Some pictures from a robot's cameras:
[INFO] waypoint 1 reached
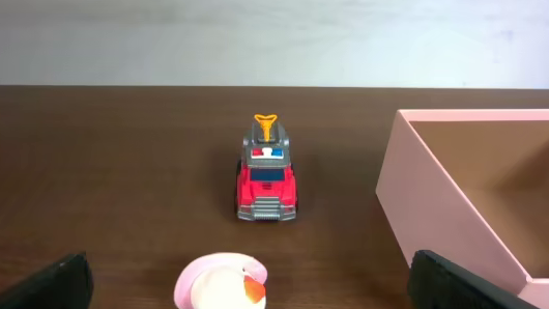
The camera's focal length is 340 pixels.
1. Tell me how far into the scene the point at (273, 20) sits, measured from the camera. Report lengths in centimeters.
56.4
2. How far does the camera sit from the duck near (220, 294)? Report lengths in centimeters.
22.8
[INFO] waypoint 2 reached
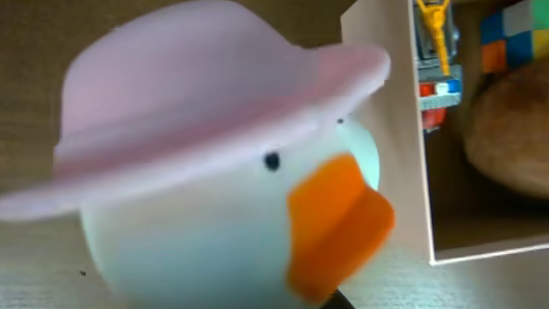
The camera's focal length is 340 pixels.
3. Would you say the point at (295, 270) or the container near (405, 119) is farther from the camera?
container near (405, 119)
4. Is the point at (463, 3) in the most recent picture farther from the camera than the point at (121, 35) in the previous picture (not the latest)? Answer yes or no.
no
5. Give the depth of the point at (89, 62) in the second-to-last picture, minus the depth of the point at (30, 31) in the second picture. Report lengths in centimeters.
33.3
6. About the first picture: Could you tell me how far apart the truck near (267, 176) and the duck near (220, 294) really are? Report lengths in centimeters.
12.3
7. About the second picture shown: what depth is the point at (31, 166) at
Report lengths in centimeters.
26.4
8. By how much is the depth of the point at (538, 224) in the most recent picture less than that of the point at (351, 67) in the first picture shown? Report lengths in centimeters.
34.7
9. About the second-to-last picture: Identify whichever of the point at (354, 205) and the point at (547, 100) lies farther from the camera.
point at (547, 100)
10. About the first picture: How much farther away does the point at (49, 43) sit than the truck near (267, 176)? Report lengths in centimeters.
25.3
